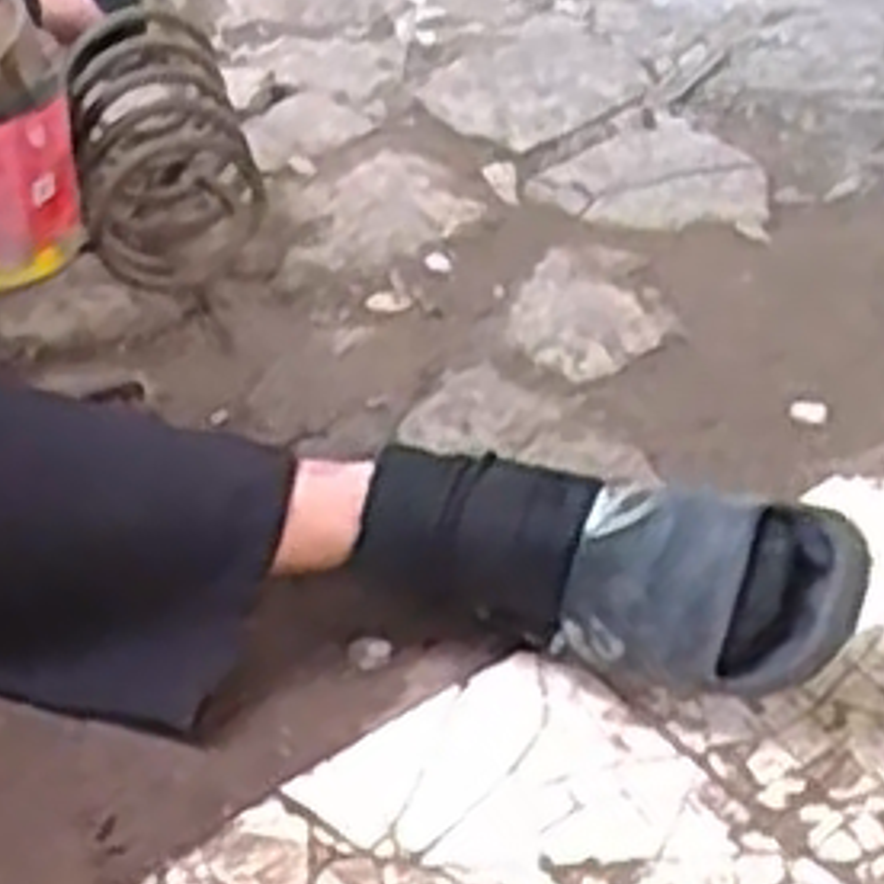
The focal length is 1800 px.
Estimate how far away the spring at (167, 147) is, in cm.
148.2
